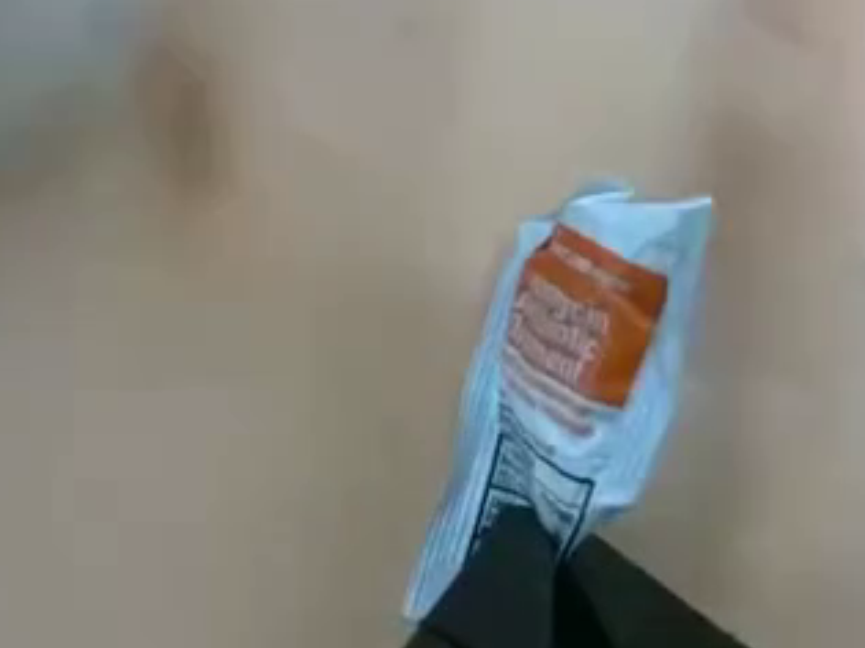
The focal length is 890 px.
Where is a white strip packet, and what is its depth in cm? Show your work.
Location: (575, 372)
Endpoints: (464, 383), (663, 437)
Size in pixels = sqrt((663 - 464)**2 + (437 - 383)**2) = 206 px
Actual size ~ 2.4 cm
Depth = focal length * actual size / size in pixels = 890 * 2.4 / 206 = 10.4 cm
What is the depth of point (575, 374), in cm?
10.3
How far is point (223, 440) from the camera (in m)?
0.102
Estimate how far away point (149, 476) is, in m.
0.102
